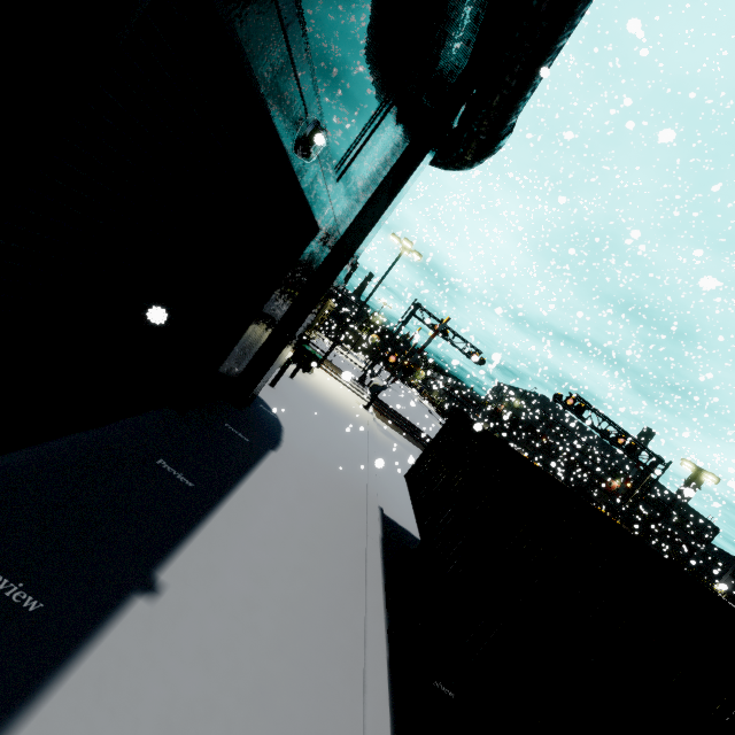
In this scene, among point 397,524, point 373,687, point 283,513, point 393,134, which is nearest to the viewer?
point 373,687

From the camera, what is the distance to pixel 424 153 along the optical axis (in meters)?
8.77

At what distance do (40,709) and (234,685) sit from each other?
1495 mm

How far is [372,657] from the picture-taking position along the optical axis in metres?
4.79

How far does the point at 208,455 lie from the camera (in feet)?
21.3

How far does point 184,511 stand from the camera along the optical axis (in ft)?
16.1

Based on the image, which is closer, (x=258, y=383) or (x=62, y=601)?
(x=62, y=601)

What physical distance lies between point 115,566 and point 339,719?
2.74m

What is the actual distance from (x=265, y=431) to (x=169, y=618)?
5.73 m

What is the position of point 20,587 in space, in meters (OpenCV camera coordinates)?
(-2.80, 1.77, 2.96)

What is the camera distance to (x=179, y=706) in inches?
117

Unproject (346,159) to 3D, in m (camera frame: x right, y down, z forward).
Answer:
(-0.36, -3.53, 6.23)

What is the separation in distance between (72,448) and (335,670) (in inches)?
164

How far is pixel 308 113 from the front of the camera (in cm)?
417

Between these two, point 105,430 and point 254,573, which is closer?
point 254,573

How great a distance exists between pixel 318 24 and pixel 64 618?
5.75 metres

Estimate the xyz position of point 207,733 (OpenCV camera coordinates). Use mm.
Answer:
(-1279, 2920, 2934)

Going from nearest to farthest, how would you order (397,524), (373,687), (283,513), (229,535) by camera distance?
(373,687) → (229,535) → (283,513) → (397,524)

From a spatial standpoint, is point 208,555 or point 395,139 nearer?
point 208,555

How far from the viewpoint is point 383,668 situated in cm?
474

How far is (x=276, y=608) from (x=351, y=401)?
1718cm

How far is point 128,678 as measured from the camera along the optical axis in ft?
9.54

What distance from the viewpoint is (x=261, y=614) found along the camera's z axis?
14.0 ft
